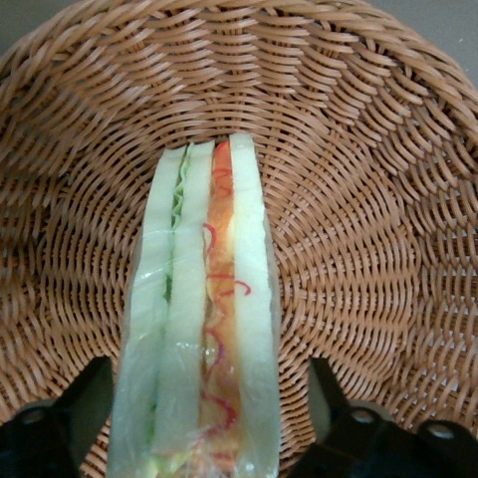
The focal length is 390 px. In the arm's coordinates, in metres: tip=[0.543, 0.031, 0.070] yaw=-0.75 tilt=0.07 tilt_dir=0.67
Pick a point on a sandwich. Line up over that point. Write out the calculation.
Sandwich: pixel (202, 329)
Going straight down, the gripper lands at: (213, 367)
Error right in the picture ≈ 0.000 m
Error up in the picture ≈ 0.028 m
Picture right, in the arm's axes = (cos(yaw), sin(yaw)) = (cos(-0.75), sin(-0.75)) = (0.732, -0.682)
Picture up, in the arm's axes = (-sin(yaw), cos(yaw)) = (0.682, 0.732)
Move = error right × picture right + error up × picture up = 0.000 × (0.732, -0.682) + 0.028 × (0.682, 0.732) = (0.019, 0.020) m
Goal = tip + move = (0.543, 0.031) + (0.019, 0.020) = (0.562, 0.051) m
Distance to move = √(0.019² + 0.020²) = 0.028 m
Already lined up (within 0.02 m)? 0.028 ≥ 0.02, so no
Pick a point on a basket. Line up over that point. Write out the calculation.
Basket: pixel (398, 250)
Going straight down, the gripper lands at: (213, 367)
Error right in the picture ≈ 0.101 m
Error up in the picture ≈ 0.042 m
Picture right, in the arm's axes = (cos(yaw), sin(yaw)) = (cos(-0.75), sin(-0.75)) = (0.732, -0.682)
Picture up, in the arm's axes = (-sin(yaw), cos(yaw)) = (0.682, 0.732)
Move = error right × picture right + error up × picture up = 0.101 × (0.732, -0.682) + 0.042 × (0.682, 0.732) = (0.103, -0.038) m
Goal = tip + move = (0.543, 0.031) + (0.103, -0.038) = (0.646, -0.007) m
Distance to move = √(0.103² + (-0.038)²) = 0.110 m
Already lined up (within 0.02 m)? 0.110 ≥ 0.02, so no
